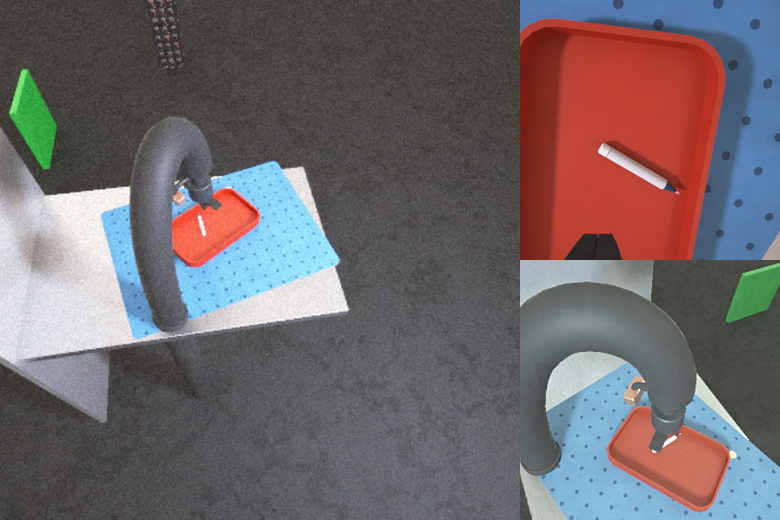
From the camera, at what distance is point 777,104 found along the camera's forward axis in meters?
0.22

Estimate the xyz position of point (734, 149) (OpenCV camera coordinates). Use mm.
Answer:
(80, 19, 225)

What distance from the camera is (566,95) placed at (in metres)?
0.18

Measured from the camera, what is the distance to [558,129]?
0.19 m

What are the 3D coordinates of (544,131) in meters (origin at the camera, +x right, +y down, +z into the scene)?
(-0.095, 0.002, 0.187)

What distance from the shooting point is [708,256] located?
0.24 metres

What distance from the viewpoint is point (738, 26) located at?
0.20 metres

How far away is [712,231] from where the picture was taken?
239 mm

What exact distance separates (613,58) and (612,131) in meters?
0.07

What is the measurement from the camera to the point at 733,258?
0.25 meters

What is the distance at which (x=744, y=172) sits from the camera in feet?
0.76

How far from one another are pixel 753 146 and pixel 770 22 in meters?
0.11

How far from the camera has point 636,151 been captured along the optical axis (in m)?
0.20

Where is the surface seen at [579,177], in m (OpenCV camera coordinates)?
(-0.068, 0.045, 0.200)
